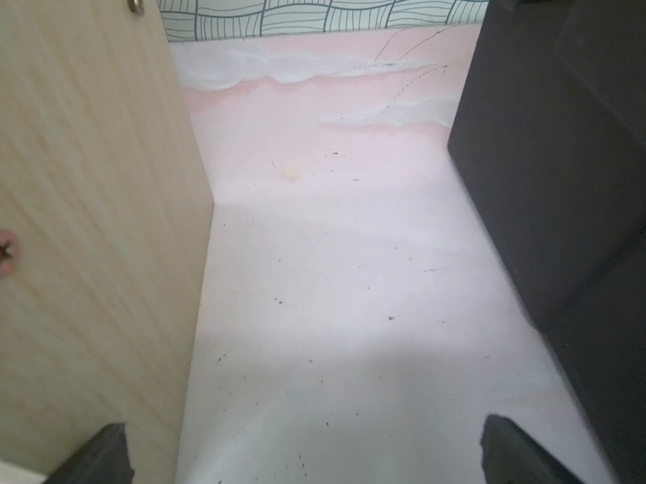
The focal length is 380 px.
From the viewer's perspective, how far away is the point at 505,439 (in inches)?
3.53

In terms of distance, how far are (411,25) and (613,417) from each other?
1.152 ft

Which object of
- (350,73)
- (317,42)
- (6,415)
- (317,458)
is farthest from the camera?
(317,42)

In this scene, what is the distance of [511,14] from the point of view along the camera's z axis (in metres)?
0.17

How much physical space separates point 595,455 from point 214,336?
165mm

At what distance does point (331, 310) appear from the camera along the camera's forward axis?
0.19 metres

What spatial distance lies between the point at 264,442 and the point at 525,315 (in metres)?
0.14

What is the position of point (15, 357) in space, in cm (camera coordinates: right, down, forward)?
(-6.0, 2.1, 7.1)

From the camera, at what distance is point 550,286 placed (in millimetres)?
172

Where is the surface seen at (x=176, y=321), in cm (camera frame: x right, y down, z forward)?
(-6.2, 3.1, 15.7)

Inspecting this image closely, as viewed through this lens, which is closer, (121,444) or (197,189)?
(121,444)

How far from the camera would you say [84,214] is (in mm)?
95

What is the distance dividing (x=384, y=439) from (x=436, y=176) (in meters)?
0.15

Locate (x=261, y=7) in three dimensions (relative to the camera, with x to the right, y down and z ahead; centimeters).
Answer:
(-6.3, -22.3, 37.2)

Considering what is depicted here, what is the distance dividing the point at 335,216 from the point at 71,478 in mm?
174

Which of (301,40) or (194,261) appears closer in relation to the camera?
(194,261)

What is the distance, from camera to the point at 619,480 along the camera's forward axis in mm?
149

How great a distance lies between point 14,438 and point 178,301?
0.293 feet

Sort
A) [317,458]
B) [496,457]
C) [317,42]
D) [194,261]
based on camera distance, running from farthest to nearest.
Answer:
[317,42]
[194,261]
[317,458]
[496,457]

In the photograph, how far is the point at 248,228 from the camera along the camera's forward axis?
0.720 feet

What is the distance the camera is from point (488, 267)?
0.683 ft

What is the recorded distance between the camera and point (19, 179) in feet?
0.24

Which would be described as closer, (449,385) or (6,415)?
(6,415)
